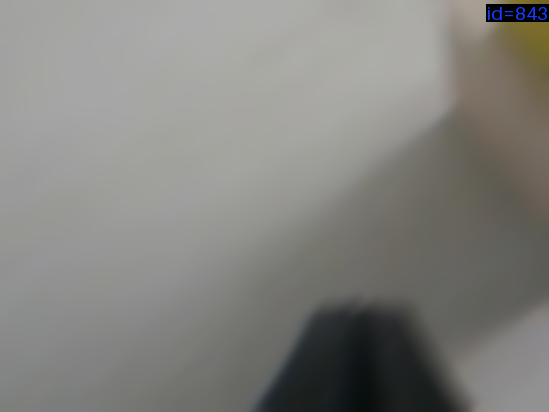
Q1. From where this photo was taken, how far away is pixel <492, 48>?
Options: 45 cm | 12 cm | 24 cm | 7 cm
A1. 24 cm

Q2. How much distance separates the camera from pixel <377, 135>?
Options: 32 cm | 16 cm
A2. 32 cm

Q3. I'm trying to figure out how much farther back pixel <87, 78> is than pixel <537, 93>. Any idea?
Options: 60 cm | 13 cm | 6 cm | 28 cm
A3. 13 cm

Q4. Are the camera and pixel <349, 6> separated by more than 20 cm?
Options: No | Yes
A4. Yes

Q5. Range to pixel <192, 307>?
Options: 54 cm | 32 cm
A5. 32 cm

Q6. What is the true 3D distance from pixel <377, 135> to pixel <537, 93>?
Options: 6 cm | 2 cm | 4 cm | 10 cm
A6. 10 cm

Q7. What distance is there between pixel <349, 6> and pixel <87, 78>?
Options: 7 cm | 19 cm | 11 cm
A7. 11 cm

